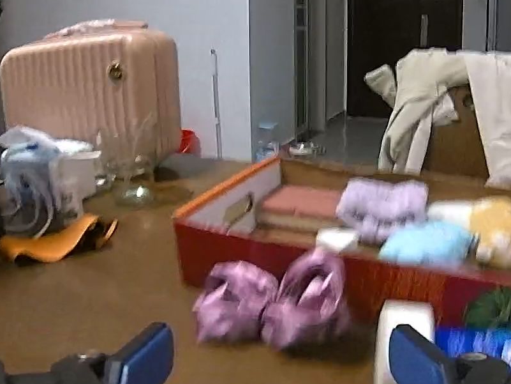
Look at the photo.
the lilac towel at (375,207) width - 9.4 cm.
the lilac towel at (375,207) or the light blue cloth in front - The light blue cloth.
real distance the red cardboard box at (503,294) to the lilac towel at (375,207) - 20.8 cm.
